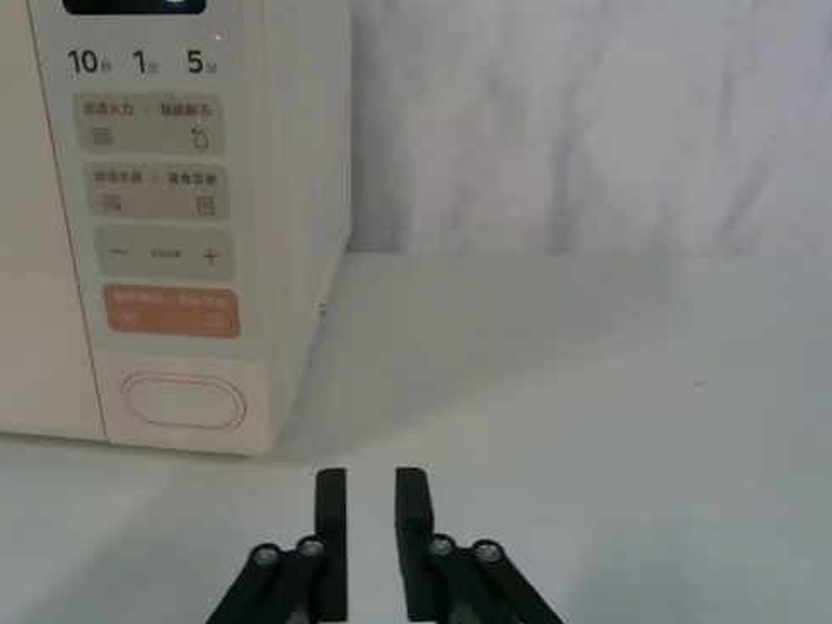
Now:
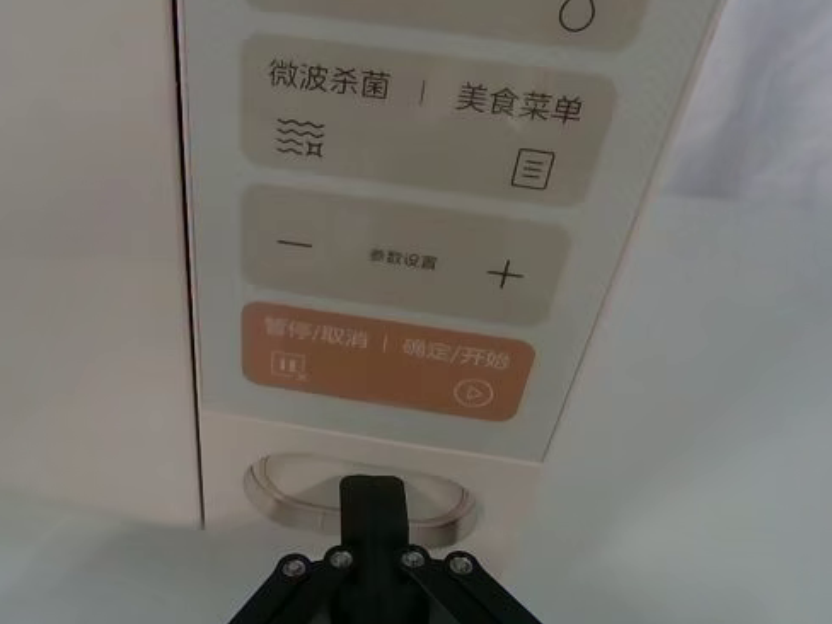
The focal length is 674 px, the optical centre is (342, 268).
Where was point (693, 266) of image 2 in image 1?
[515, 296]
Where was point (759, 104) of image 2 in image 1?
[579, 179]
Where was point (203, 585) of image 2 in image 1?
[133, 473]
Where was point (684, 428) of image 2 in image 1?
[462, 387]
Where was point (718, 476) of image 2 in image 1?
[473, 409]
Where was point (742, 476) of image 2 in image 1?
[490, 408]
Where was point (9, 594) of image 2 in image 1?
[23, 482]
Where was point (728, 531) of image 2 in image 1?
[466, 435]
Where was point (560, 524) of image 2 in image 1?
[357, 437]
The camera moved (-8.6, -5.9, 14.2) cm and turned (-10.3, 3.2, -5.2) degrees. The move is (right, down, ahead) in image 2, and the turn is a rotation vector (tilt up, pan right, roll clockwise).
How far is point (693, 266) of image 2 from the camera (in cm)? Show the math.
Same point in image 1: (515, 296)
Lens distortion: small
Corrected for the turn = (515, 296) rotated by (10.3, -3.2, 5.2) degrees = (479, 189)
Shift in x = 479 − 693 = -214 px
Pixels from centre = 479 − 342 = 137 px
Depth = (focal length × move right − pixels from centre × move ahead) ÷ shift = (674 × (-8.6) − 137 × 14.2) ÷ (-214) = (-5796.4 − 1945.4) ÷ (-214) = -7741.8 ÷ (-214) = 36.2 cm
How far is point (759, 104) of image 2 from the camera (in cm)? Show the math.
Same point in image 1: (579, 179)
Lens distortion: small
Corrected for the turn = (579, 179) rotated by (10.3, -3.2, 5.2) degrees = (558, 75)
Shift in x = 558 − 759 = -201 px
Pixels from centre = 558 − 342 = 216 px
Depth = (focal length × move right − pixels from centre × move ahead) ÷ shift = (674 × (-8.6) − 216 × 14.2) ÷ (-201) = (-5796.4 − 3067.2) ÷ (-201) = -8863.6 ÷ (-201) = 44.1 cm
